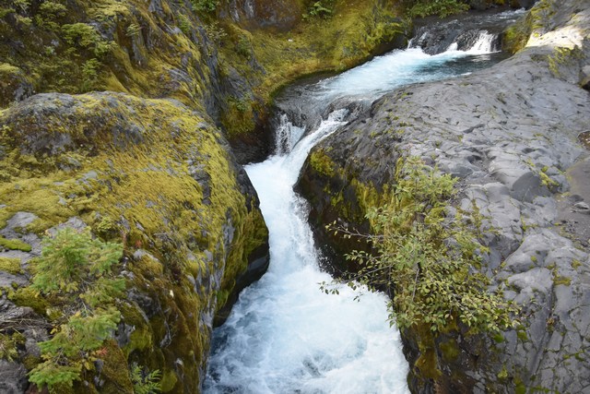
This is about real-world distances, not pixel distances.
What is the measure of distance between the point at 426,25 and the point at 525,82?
1330 cm

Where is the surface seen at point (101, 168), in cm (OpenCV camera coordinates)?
(-277, -41, 541)

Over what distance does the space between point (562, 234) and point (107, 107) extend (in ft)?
24.6

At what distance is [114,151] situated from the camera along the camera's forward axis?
5.86 metres

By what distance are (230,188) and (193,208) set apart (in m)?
1.82

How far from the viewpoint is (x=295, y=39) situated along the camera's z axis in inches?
792

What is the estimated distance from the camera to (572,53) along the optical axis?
11523mm

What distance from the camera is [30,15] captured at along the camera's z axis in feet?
26.0

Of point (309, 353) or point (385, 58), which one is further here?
point (385, 58)

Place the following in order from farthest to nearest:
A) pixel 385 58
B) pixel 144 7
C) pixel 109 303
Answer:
pixel 385 58, pixel 144 7, pixel 109 303

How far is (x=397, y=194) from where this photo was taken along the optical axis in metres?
7.20

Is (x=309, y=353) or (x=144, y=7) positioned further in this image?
(x=144, y=7)

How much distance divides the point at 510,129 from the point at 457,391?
18.9 feet

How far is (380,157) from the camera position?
871 centimetres

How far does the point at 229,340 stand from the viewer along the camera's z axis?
827 cm

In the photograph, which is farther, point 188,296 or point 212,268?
point 212,268

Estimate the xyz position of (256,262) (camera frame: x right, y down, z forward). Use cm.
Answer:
(-100, 170, 981)

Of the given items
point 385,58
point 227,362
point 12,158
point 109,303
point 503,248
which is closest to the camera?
point 109,303

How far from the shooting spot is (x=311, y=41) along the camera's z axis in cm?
2014

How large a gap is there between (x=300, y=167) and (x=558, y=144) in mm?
6896

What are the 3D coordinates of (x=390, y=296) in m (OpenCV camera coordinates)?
(2.03, 2.12, 8.01)

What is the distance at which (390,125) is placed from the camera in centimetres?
915

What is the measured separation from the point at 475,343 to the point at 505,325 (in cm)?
55
